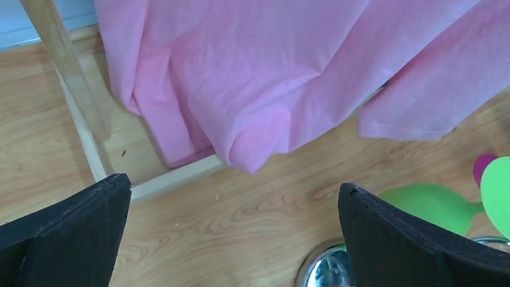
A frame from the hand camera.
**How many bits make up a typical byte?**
Eight bits

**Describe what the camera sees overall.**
A pink cloth is draped over a light wooden frame that rests on a wood-grain surface. Two dark gripper fingers reach in from the lower edges of the view. At the lower right there are some bright green objects and a shiny round metallic item.

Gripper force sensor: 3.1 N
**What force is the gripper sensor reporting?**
3.1 N

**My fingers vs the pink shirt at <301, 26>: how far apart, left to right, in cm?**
6.2 cm to the right, roughly.

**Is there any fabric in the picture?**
Yes, there is.

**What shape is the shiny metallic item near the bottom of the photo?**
Round

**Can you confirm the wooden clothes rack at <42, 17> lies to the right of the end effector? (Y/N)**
N.

